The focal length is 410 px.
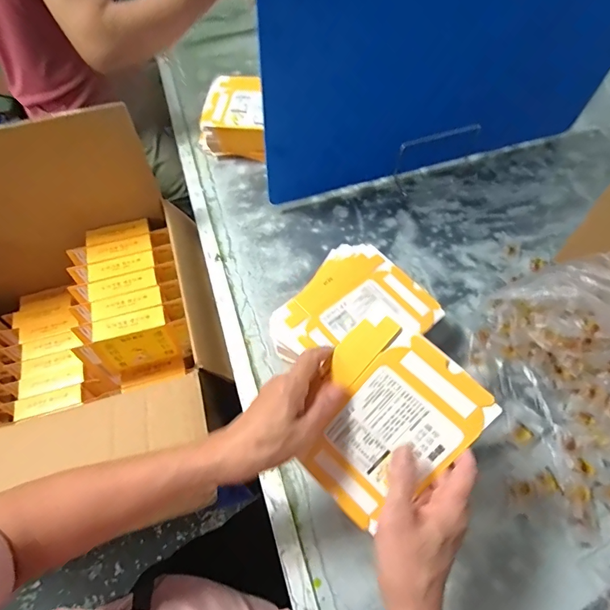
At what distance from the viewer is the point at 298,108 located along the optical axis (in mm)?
579

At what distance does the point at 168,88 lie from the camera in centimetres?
90.3

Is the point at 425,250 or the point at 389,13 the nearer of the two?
the point at 389,13

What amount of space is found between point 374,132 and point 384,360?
432 mm

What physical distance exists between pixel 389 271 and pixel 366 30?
0.310 metres

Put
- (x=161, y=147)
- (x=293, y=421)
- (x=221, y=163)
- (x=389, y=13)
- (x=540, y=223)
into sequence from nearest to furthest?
(x=293, y=421) → (x=389, y=13) → (x=540, y=223) → (x=221, y=163) → (x=161, y=147)

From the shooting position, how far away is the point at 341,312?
1.713 ft

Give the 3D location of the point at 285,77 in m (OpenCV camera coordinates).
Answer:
(-0.025, -0.287, 0.529)

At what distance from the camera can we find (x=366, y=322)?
15.03 inches

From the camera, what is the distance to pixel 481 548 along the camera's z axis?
446 millimetres

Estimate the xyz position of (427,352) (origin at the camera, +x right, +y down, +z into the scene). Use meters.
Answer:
(0.106, 0.041, 0.362)

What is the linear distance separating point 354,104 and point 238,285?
317 millimetres

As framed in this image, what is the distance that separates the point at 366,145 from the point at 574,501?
0.556m

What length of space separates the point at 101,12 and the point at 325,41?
1.275 ft

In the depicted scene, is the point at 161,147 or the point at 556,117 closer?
the point at 556,117

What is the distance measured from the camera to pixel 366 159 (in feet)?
2.283

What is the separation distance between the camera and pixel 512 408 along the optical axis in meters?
0.523

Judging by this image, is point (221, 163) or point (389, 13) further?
point (221, 163)

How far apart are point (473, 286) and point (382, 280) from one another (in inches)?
6.65

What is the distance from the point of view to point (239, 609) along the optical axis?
0.410 m

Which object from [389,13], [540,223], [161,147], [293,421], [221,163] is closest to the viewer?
[293,421]

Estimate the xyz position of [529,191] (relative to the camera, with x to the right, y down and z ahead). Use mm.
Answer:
(393, -198, 744)

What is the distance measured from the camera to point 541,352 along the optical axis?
0.543 metres
